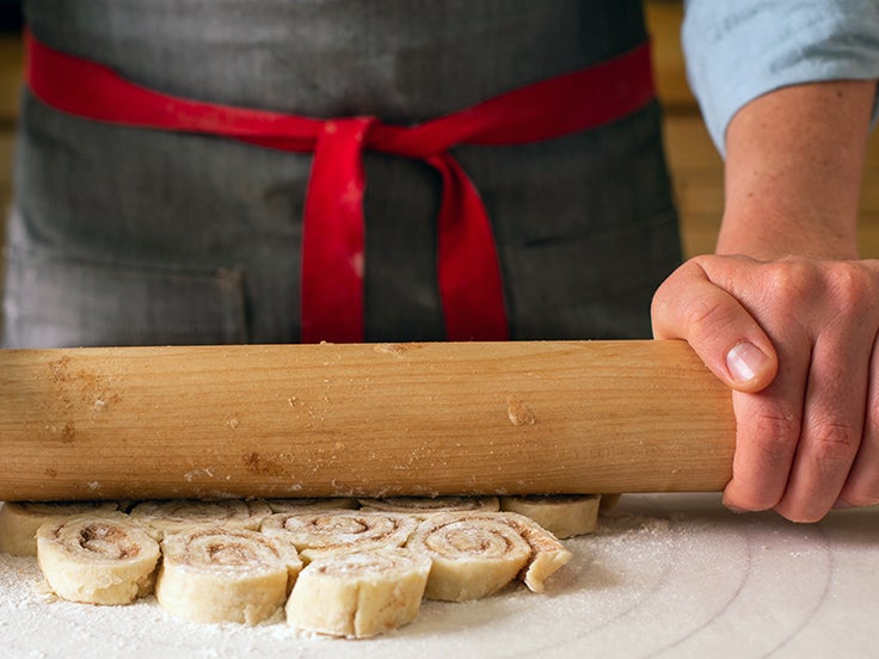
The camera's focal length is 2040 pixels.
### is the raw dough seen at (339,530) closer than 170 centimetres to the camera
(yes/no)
yes

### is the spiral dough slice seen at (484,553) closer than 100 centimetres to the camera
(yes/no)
yes

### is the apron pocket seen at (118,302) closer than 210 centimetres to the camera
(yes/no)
yes

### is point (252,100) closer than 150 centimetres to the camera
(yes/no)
yes

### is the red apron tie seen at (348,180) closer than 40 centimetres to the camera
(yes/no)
no

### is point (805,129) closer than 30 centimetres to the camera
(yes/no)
no

